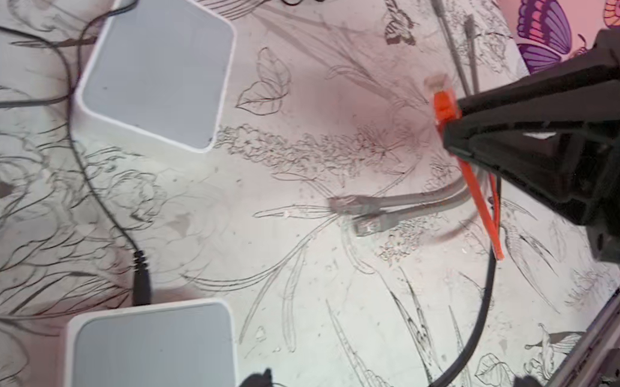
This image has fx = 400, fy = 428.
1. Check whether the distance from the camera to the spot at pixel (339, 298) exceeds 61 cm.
No
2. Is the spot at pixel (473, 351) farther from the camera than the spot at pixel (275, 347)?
Yes
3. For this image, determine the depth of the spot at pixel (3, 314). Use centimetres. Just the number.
20.3
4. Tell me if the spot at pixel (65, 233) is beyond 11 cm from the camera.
Yes
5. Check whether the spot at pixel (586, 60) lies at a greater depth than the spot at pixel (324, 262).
No
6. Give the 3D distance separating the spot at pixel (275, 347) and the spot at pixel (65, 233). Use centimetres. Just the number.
12.2
